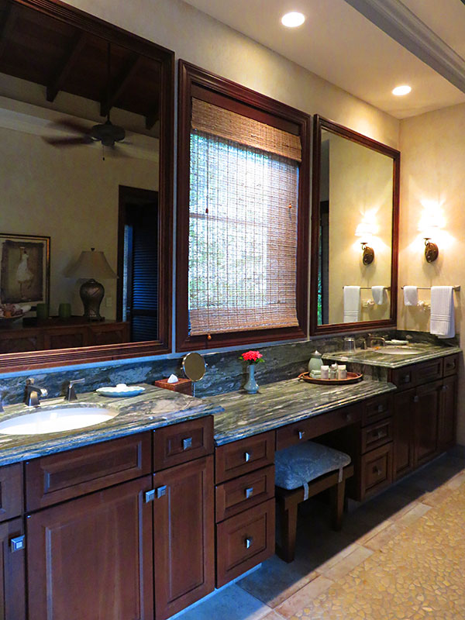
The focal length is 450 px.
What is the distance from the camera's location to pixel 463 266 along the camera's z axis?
3.70m

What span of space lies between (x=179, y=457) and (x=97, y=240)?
1.04 metres

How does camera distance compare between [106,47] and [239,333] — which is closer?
[106,47]

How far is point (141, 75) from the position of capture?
2.21 metres

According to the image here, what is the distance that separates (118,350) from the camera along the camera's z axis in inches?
85.6

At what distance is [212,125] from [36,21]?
3.18ft

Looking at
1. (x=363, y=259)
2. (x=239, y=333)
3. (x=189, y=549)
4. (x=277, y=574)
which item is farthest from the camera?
(x=363, y=259)

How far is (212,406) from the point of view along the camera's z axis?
1847mm

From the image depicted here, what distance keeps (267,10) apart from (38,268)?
71.6 inches

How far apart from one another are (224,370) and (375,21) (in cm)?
206

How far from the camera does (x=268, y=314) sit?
2.87 metres

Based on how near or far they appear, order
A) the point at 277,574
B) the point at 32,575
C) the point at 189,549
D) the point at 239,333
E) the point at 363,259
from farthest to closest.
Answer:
the point at 363,259 → the point at 239,333 → the point at 277,574 → the point at 189,549 → the point at 32,575

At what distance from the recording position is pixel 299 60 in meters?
2.93

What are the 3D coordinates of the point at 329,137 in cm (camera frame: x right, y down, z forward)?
(70, -125, 327)

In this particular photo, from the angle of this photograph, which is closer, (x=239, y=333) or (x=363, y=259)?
(x=239, y=333)

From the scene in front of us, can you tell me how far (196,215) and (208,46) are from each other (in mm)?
927

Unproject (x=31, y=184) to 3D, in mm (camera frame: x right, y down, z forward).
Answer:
(-830, -517, 1868)

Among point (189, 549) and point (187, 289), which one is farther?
point (187, 289)

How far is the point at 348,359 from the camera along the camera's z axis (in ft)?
10.2

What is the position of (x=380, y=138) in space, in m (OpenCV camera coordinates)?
(1.25, -1.45, 3.82)

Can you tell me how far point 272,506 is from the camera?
2.14m

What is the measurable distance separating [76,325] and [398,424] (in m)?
2.17

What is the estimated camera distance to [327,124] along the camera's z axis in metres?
3.23
